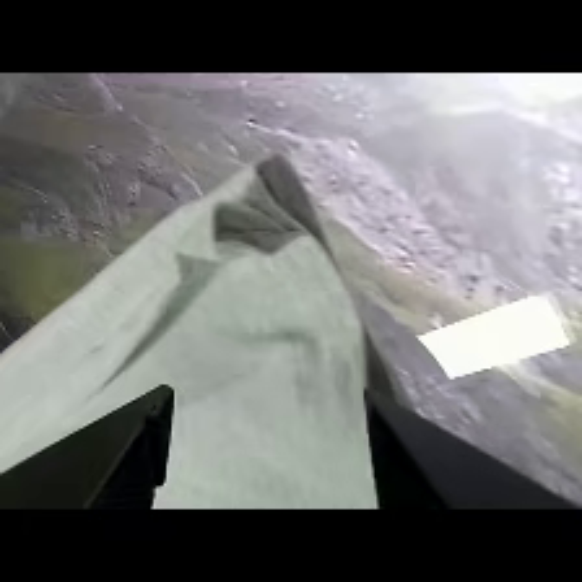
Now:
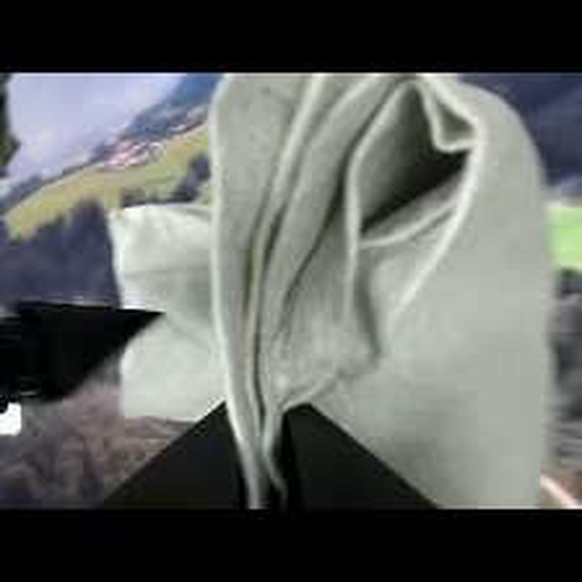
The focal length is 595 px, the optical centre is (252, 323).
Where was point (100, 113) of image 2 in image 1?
out of view
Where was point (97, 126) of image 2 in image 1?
out of view
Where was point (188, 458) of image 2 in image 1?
on the gripper
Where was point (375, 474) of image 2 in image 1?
on the gripper
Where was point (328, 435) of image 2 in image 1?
on the gripper
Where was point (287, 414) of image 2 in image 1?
on the gripper
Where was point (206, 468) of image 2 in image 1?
on the gripper
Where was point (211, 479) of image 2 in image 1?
on the gripper
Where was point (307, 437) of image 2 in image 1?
on the gripper
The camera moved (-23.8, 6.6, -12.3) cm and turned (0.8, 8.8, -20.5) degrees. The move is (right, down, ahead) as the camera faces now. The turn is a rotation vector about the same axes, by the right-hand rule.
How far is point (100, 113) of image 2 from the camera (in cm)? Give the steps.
Match in image 1: out of view, so can't triangulate
Depth ≈ 61.8 cm
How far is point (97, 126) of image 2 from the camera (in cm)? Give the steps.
Match in image 1: out of view, so can't triangulate
Depth ≈ 62.1 cm
